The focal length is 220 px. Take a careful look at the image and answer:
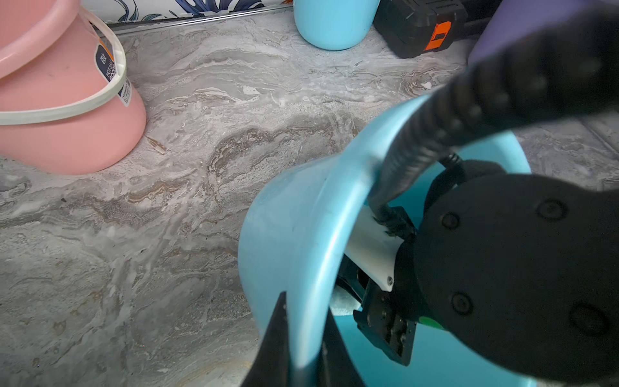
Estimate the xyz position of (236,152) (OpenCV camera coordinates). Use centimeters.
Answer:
(-10.3, -4.4, 32.6)

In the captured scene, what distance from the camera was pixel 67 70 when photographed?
21.2cm

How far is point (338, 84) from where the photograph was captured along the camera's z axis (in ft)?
1.185

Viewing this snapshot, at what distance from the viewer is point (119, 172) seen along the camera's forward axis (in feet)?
1.063

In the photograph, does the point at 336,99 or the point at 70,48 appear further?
the point at 336,99

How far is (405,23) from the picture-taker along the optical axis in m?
0.378

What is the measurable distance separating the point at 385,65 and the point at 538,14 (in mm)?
209

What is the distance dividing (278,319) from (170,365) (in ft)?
0.880

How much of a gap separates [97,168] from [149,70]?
187 mm

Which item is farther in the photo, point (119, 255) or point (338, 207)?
point (119, 255)

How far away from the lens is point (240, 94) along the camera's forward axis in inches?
14.11

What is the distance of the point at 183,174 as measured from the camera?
31.7 centimetres

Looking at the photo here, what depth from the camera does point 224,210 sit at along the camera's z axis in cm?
29.7

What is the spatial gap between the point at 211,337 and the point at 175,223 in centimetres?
14.1

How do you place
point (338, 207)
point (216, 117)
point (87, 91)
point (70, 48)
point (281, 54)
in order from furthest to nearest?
point (281, 54)
point (216, 117)
point (87, 91)
point (70, 48)
point (338, 207)

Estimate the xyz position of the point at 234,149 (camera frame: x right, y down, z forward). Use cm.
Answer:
(-10.7, -4.8, 32.7)

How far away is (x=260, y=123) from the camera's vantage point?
341mm

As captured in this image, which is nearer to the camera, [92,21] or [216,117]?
[92,21]

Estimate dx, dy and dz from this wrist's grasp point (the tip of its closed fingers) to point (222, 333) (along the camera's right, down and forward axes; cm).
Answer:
(-9.5, 11.0, 15.2)

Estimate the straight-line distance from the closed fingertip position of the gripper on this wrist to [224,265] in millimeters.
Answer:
210

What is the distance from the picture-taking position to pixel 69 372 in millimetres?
246

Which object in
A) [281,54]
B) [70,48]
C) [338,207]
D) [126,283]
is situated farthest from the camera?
[281,54]

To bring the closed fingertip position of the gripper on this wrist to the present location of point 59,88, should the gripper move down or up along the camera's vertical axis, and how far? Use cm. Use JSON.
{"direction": "up", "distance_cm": 13.8}

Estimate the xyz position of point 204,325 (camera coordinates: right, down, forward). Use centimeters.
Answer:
(-11.7, 15.3, 25.1)

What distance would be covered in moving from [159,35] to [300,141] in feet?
1.150

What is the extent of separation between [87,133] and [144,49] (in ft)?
0.758

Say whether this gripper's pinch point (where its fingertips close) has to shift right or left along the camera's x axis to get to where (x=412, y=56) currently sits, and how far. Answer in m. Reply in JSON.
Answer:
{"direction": "right", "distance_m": 0.194}
